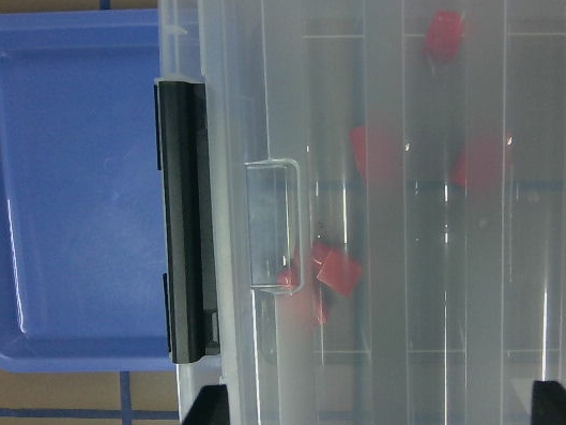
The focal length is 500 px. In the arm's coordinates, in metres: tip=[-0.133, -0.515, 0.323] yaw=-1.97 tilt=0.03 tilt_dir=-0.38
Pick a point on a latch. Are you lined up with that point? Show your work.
Latch: at (187, 218)
Spot straight below the gripper: (354, 248)
Offset right in the image ≈ -0.105 m
Offset up in the image ≈ 0.046 m
Image right, in the arm's axes = (cos(yaw), sin(yaw)) = (cos(-1.97), sin(-1.97)) = (-0.389, -0.921)
Image up, in the arm's axes = (-sin(yaw), cos(yaw)) = (0.921, -0.389)
Move = offset right × image right + offset up × image up = -0.105 × (-0.389, -0.921) + 0.046 × (0.921, -0.389) = (0.083, 0.079) m
Target = tip + move = (-0.133, -0.515) + (0.083, 0.079) = (-0.050, -0.436) m
Distance to move = √(0.083² + 0.079²) = 0.115 m
Lined up (within 0.02 m)? 0.115 ≥ 0.02, so no
